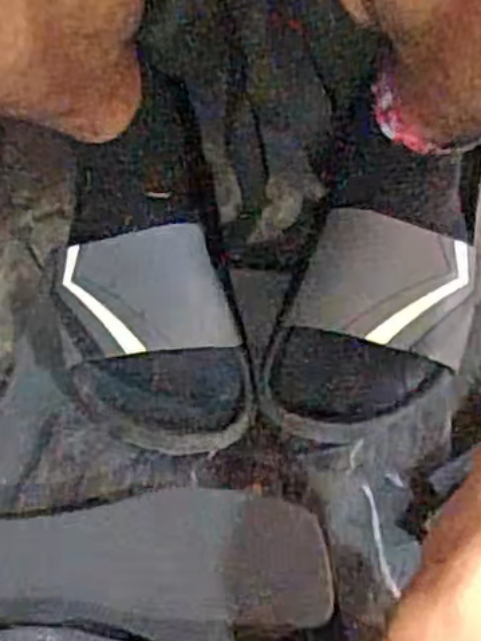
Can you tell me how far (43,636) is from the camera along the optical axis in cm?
43.5

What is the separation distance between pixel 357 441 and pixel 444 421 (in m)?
0.05

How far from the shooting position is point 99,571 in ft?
1.52

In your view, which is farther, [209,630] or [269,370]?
[269,370]

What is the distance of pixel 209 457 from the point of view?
0.51 metres

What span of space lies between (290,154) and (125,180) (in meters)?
0.13

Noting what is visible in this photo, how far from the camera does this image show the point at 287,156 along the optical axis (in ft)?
1.80

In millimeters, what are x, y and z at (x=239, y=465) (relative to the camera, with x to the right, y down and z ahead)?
(-1, 88, 506)

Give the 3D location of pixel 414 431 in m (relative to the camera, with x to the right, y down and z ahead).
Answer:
(0.105, 0.067, 0.514)

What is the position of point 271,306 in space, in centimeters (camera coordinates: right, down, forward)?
(2.1, -0.9, 56.9)

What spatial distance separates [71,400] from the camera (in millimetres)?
526

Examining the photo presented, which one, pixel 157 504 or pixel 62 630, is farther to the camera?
pixel 157 504

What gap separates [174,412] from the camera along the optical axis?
51.7 cm

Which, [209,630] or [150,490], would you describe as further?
[150,490]

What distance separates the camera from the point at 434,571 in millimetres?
373

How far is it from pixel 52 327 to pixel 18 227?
0.333 feet

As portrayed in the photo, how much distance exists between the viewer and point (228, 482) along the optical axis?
502 mm

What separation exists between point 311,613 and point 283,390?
134 mm

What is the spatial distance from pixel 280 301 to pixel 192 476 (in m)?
0.13

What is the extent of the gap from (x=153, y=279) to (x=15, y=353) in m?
0.12

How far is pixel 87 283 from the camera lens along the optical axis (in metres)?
0.52
